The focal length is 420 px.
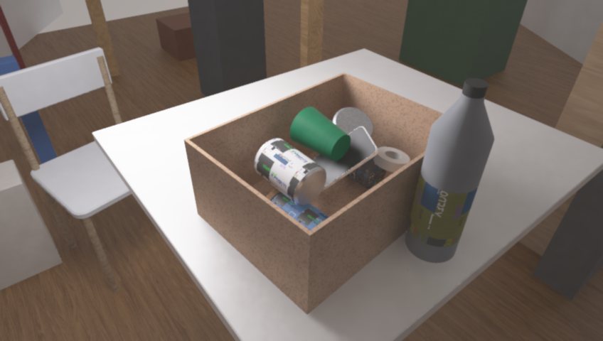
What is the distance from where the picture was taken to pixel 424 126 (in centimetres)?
81.0

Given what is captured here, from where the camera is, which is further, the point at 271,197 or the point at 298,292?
the point at 271,197

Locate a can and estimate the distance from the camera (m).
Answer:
(290, 171), 0.667 m

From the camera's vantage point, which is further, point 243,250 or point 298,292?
point 243,250

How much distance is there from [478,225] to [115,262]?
164.9 cm

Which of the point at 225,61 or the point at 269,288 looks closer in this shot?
the point at 269,288

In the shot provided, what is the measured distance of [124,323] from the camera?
164.7cm

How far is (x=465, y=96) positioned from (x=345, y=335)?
0.37m

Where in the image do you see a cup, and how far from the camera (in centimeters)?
(319, 134), 74.2 centimeters

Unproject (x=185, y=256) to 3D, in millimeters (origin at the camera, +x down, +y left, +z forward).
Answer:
(147, 198, 713)

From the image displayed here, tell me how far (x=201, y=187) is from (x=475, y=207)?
0.53 meters

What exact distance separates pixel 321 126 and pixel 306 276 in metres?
0.28

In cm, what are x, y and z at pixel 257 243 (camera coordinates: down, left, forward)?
(11.4, 6.9, 65.0)

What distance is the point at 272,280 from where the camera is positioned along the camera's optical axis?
0.67 meters

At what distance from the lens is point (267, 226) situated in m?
0.60

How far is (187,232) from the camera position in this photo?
0.76m

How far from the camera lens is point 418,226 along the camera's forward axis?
2.244ft

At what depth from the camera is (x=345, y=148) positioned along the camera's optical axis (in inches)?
30.08

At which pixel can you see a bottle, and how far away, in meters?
[450,175], 0.598 meters

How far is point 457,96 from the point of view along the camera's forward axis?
1.20m
